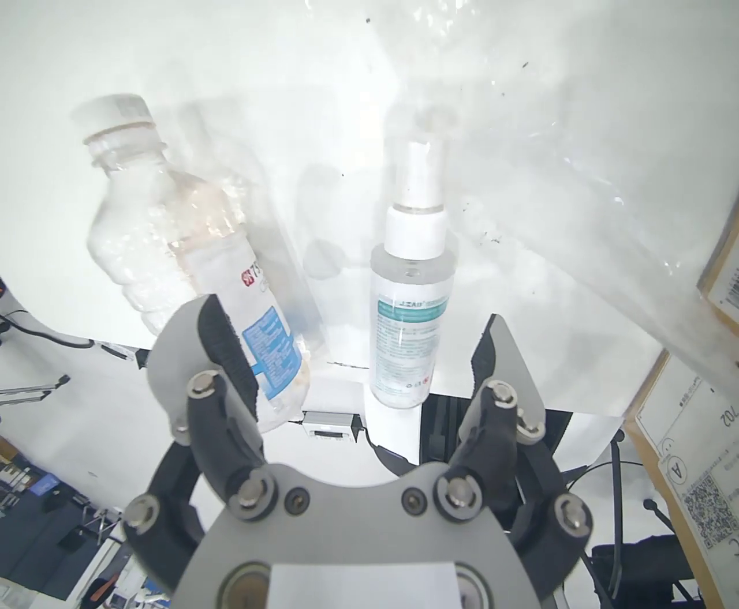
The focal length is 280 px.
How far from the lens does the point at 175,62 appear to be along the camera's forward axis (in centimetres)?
12.1

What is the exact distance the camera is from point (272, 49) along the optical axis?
11.2 cm

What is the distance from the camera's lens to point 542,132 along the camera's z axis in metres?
0.11

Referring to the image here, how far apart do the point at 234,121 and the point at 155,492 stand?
0.15m

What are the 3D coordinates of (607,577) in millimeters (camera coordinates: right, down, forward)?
(964, 1051, 922)

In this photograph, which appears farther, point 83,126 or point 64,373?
point 64,373

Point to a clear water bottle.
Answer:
[189,243]

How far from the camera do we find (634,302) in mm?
137

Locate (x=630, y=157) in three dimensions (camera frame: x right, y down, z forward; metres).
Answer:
(0.113, -0.063, 0.106)

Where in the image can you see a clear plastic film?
(549, 174)

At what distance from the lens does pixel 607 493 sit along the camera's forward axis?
3.985 feet

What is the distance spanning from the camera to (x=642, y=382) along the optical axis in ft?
0.54

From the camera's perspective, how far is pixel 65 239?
0.664 ft

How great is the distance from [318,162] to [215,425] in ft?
0.40

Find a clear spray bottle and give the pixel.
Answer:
(409, 299)

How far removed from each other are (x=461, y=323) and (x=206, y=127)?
176 millimetres

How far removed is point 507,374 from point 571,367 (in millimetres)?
110

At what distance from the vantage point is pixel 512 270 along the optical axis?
0.14 meters

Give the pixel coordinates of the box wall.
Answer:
(681, 462)

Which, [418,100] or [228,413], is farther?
[418,100]

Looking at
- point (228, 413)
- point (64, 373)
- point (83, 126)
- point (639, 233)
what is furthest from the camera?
point (64, 373)
